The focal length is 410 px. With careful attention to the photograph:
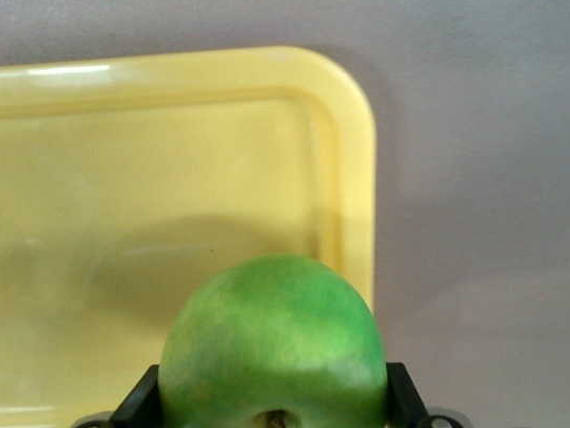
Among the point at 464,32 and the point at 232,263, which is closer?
the point at 464,32

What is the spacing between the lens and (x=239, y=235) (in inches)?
8.48

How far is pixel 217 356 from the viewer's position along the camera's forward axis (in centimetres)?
11.9

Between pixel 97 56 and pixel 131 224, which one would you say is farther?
pixel 131 224

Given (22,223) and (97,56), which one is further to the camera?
(22,223)

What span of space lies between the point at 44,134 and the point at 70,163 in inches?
0.65

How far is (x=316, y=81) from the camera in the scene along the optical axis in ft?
0.50

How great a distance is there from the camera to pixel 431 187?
204mm

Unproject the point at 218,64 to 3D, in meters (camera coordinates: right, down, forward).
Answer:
(-0.024, -0.055, 0.152)

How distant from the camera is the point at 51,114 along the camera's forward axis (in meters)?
0.19

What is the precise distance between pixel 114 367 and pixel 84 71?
187mm

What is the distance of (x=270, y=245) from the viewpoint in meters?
0.22

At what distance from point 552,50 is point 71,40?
0.682 ft

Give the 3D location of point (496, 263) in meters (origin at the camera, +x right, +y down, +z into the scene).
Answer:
(0.118, 0.028, 0.223)

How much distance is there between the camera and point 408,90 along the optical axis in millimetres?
184

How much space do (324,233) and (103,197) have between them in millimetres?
112

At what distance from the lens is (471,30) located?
0.17 metres
